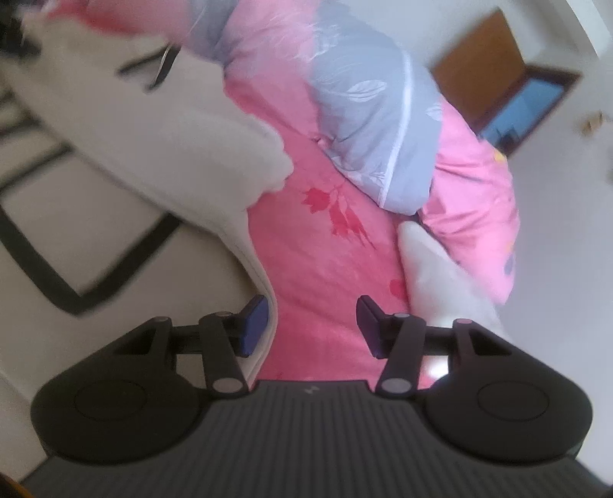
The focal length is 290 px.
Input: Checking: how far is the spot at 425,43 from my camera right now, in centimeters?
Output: Roughly 191.2 centimeters from the viewpoint.
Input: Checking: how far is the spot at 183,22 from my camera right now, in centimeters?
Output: Roughly 38.0 centimeters from the viewpoint.
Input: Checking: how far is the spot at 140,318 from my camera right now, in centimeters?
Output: Roughly 12.8 centimeters from the viewpoint.
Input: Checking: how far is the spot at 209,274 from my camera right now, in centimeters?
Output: Roughly 18.1 centimeters from the viewpoint.
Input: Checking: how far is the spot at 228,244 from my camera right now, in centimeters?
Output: Roughly 20.0 centimeters from the viewpoint.
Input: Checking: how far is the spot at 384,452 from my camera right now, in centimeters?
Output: Roughly 3.9 centimeters from the viewpoint.
